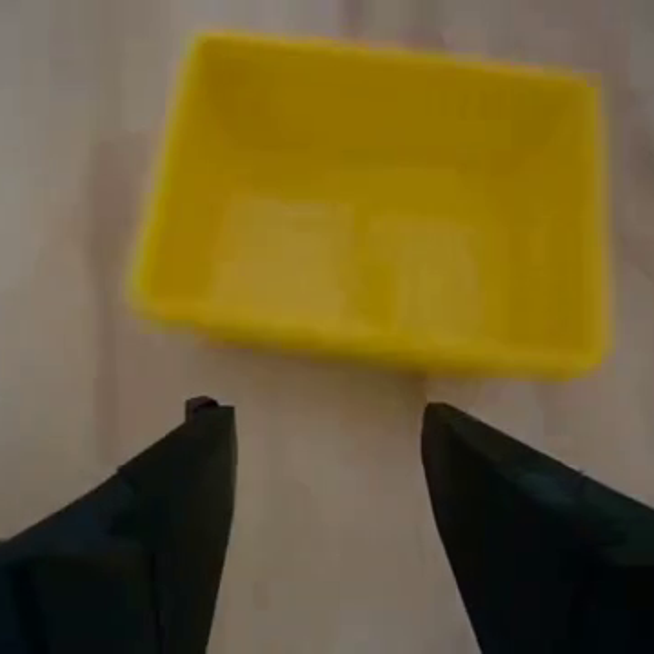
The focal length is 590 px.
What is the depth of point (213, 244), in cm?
26.7
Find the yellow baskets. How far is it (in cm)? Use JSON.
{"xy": [376, 206], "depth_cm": 27.6}
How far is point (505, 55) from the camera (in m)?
0.307
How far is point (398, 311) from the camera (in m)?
0.261
